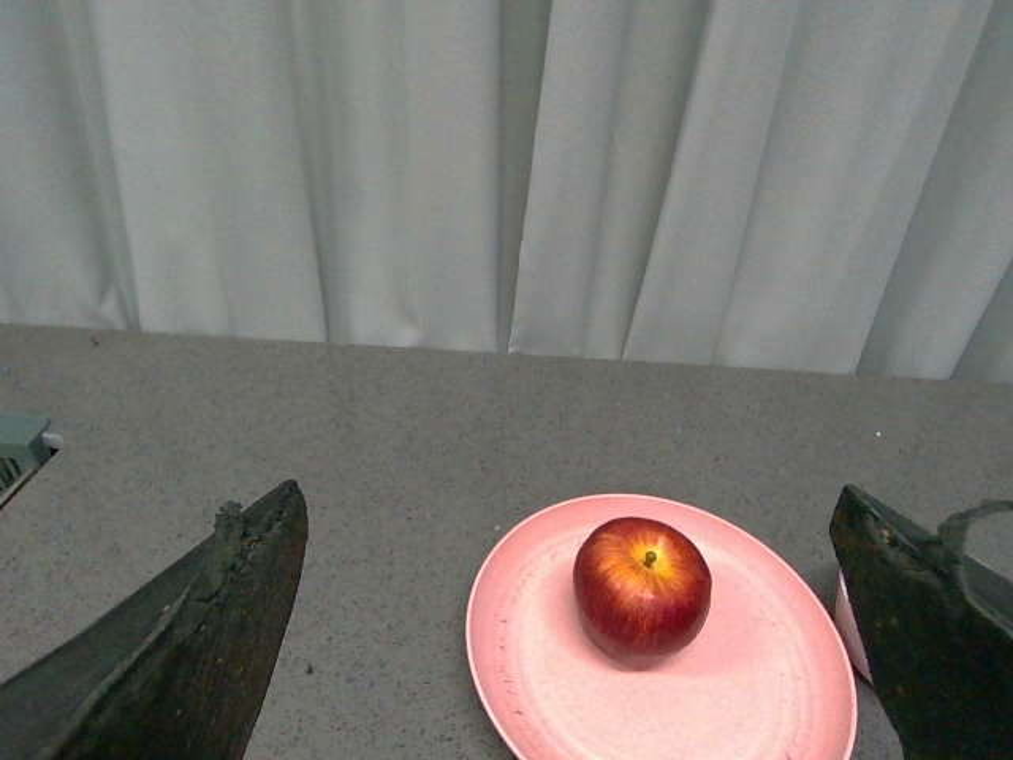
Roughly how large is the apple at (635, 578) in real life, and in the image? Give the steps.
Real size ≈ 8.0 cm
Edges: (608, 523), (673, 653)
Size in the image = √((673 − 608)² + (653 − 523)²) = 145 px
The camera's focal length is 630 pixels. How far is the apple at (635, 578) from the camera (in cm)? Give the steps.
Distance = focal length × real size / size in the image = 630 × 8.0 / 145 = 34.8 cm
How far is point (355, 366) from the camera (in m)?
0.658
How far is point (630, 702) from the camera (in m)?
0.363
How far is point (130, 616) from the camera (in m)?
0.068
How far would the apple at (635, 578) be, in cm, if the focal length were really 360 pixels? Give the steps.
Distance = focal length × real size / size in the image = 360 × 8.0 / 145 = 19.9 cm
